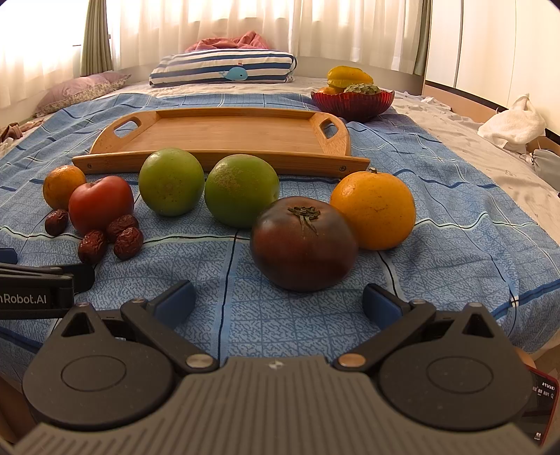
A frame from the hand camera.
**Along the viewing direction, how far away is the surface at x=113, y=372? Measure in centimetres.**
4.5 centimetres.

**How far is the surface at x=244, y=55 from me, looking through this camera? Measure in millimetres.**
1030 millimetres.

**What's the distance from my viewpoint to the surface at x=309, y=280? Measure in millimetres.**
139 millimetres.

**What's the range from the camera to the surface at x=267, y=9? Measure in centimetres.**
129.1 centimetres.

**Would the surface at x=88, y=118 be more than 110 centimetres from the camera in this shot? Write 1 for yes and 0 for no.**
0

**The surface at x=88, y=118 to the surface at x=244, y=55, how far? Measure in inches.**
32.0 inches.

